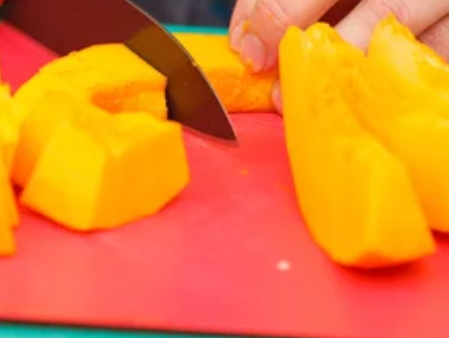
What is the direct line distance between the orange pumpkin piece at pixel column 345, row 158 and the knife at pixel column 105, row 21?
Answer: Around 16 cm.
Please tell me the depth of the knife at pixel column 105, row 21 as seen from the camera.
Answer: Around 81 cm.
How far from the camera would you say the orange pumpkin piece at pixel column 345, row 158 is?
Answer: Around 68 cm.
